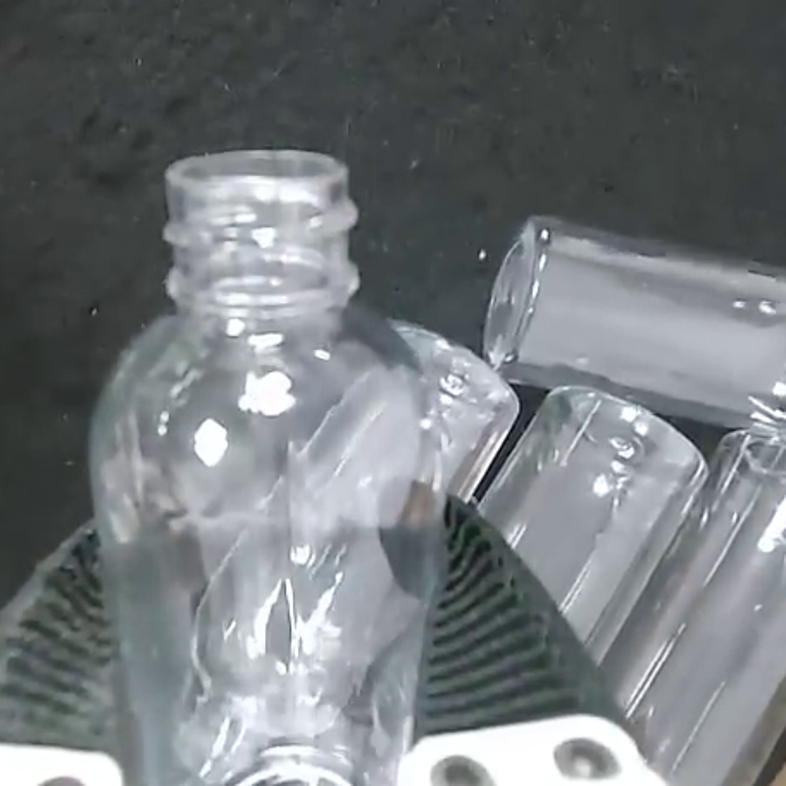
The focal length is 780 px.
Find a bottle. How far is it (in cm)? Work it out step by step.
Pixel: (704, 336)
Opposite edges: (675, 414), (708, 255)
Size in the image = √((708 − 675)² + (414 − 255)²) = 162 px
True size ≈ 4.0 cm
Depth = focal length × true size / size in the image = 780 × 4.0 / 162 = 19.3 cm
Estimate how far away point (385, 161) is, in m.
0.222
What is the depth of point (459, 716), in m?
0.104
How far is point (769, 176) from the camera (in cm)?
22.5
